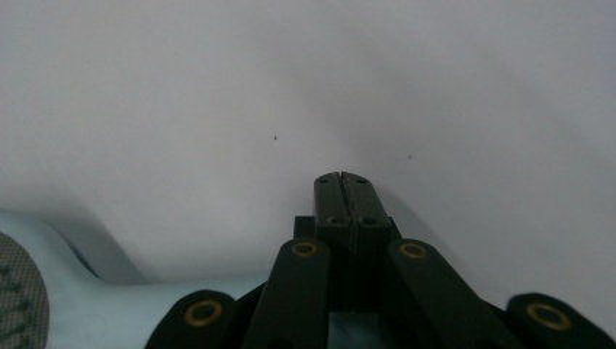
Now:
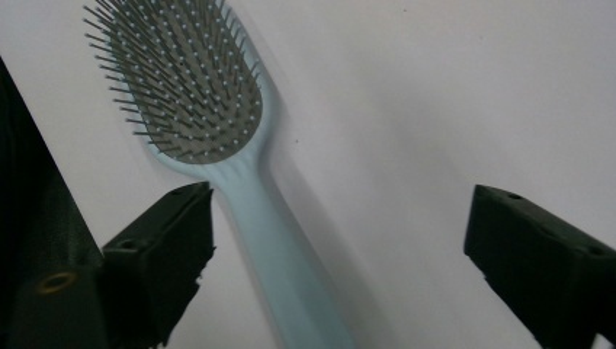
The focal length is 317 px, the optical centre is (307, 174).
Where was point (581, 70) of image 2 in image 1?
[588, 184]
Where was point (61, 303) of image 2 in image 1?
on the gripper
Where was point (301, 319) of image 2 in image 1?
out of view
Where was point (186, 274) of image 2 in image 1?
on the gripper
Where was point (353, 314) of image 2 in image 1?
out of view
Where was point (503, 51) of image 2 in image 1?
[452, 176]
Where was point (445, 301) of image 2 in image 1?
out of view
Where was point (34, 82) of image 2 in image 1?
out of view
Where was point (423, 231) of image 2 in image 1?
out of view
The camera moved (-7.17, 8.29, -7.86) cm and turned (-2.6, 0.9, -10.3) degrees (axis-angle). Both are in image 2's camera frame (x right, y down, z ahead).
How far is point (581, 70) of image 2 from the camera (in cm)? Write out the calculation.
Same point in image 1: (588, 184)
Lens distortion: small
With the camera's turn undone = (588, 184) rotated by (2.6, -0.9, 10.3) degrees = (573, 218)
Disparity in y = 218 - 70 = 148 px
Pixels from centre = 218 - 174 = 44 px
Depth = (focal length · move down - pixels from centre · move ahead) / disparity = (317 · 8.29 - 44 · (-7.86)) / 148 = (2627.93 - (-345.84)) / 148 = 2973.77 / 148 = 20.1 cm
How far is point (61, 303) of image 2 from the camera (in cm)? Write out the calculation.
Same point in image 1: it moves with the camera, so can't triangulate
Estimated depth ≈ 5.2 cm
